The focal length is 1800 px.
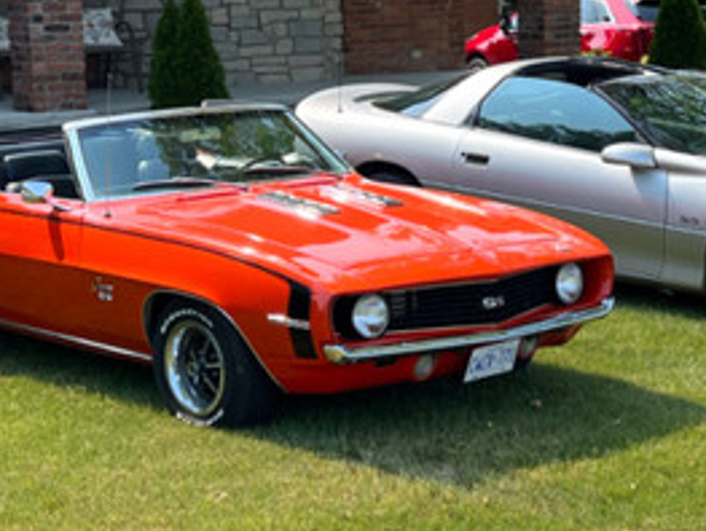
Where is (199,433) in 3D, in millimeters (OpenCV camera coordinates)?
(-626, 690, 7508)

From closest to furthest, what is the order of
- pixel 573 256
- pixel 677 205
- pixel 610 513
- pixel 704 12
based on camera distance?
pixel 610 513 < pixel 573 256 < pixel 677 205 < pixel 704 12

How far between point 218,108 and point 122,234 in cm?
138

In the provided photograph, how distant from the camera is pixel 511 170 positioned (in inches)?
400

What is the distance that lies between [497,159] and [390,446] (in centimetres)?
328

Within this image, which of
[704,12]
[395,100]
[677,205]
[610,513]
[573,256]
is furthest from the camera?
[704,12]

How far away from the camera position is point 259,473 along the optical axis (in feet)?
22.9

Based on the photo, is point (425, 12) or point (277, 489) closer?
point (277, 489)

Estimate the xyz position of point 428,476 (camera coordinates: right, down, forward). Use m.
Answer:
(0.29, 0.81, 6.92)

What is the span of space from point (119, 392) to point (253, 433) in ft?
3.36

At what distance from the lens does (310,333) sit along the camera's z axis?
703cm

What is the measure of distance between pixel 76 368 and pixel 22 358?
390mm

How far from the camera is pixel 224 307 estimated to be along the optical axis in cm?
727

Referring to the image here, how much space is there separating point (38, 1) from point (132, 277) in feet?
24.3

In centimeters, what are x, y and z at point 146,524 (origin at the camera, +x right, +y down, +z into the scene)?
(-73, 91, 646)

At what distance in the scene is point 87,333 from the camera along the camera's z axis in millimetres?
8144

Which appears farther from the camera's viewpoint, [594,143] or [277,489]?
[594,143]

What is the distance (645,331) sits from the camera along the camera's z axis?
9.21m

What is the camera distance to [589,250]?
779 cm

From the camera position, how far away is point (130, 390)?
27.3ft

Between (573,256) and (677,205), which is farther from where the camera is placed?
(677,205)

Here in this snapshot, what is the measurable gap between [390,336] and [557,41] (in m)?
11.4

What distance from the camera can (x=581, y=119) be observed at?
33.2 feet
